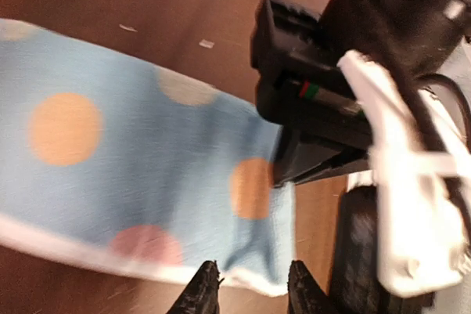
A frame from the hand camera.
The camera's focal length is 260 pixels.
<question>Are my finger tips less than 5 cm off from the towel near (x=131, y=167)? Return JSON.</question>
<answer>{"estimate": false}</answer>
